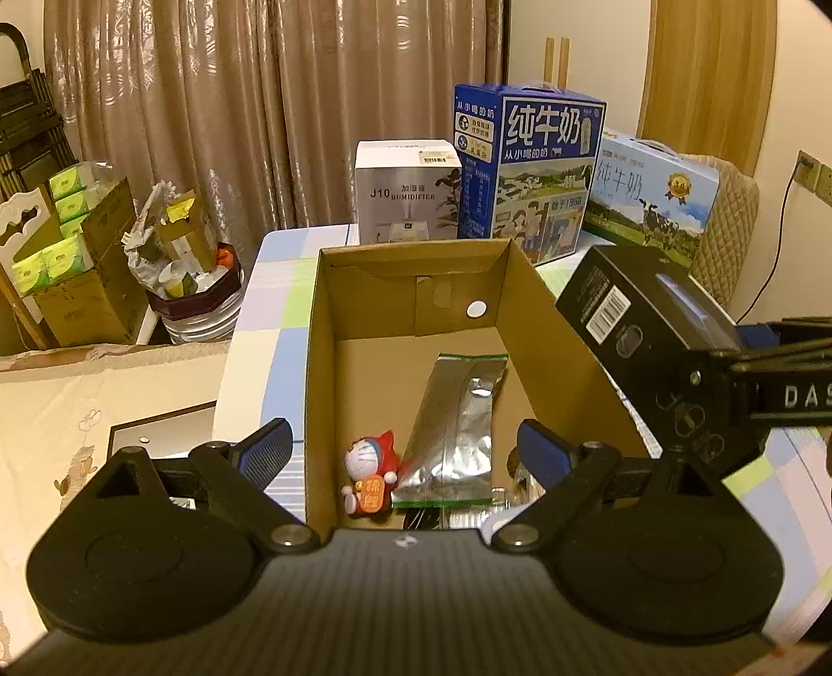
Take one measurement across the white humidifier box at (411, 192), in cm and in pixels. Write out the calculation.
Physical span ~ 13.4 cm
Endpoints: (354, 192), (460, 192)
Span in the image = 460 - 354 = 106 px
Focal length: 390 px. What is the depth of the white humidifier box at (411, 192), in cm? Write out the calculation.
Distance = focal length * physical span / span in the image = 390 * 13.4 / 106 = 49.3 cm
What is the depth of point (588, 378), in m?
0.281
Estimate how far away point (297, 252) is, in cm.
63.0
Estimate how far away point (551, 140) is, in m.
0.456
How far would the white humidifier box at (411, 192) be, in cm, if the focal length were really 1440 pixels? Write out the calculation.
Distance = focal length * physical span / span in the image = 1440 * 13.4 / 106 = 182.0 cm
